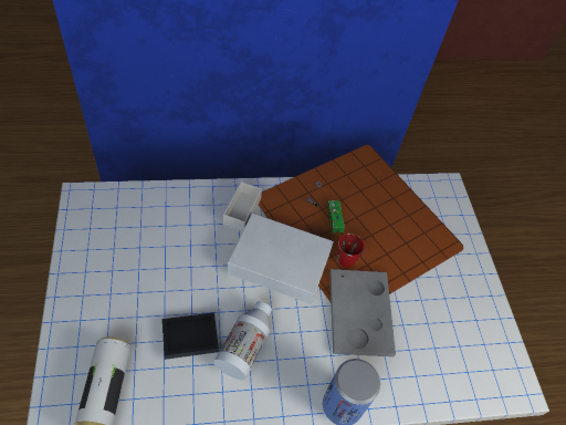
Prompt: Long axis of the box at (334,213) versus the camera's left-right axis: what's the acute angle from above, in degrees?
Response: approx. 85 deg

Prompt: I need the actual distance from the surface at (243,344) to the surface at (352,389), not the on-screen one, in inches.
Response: approx. 7 in

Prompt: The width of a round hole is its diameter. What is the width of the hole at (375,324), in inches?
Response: approx. 1 in

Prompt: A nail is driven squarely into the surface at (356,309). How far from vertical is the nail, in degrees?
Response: approx. 0 deg

